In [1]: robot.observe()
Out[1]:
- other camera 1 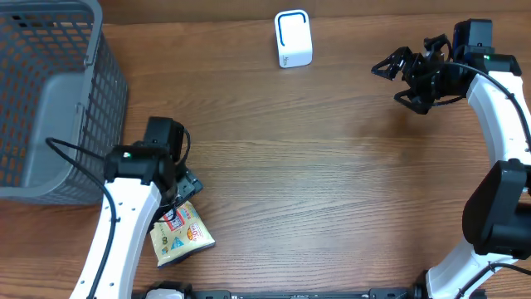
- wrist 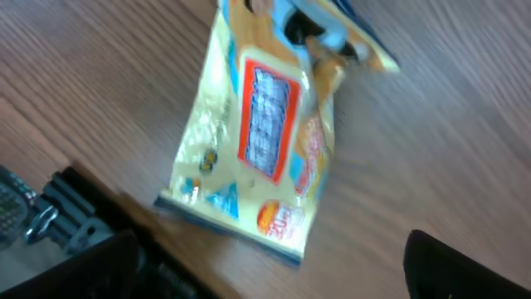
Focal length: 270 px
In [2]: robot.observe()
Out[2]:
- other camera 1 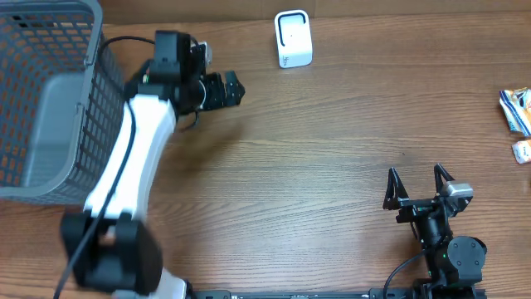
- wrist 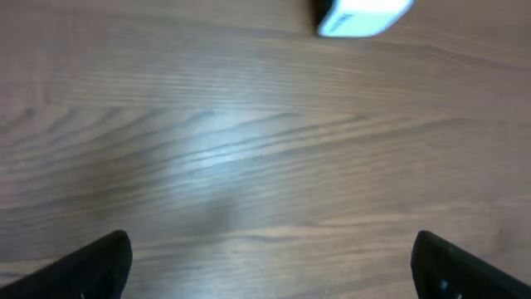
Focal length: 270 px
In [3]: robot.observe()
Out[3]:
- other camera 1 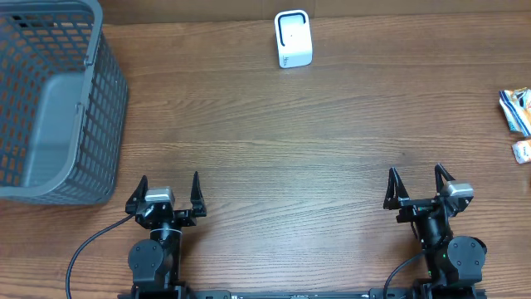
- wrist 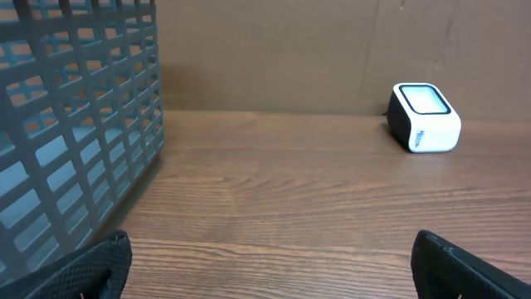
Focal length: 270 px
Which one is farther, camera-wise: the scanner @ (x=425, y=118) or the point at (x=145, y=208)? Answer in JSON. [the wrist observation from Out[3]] {"value": "scanner @ (x=425, y=118)"}
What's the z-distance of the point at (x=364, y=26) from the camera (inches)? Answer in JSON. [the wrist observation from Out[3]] {"value_in": 20.7}
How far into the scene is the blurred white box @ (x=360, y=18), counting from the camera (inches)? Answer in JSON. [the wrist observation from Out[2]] {"value_in": 11.0}
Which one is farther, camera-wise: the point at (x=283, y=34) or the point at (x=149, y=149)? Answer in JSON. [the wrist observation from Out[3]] {"value": "point at (x=283, y=34)"}
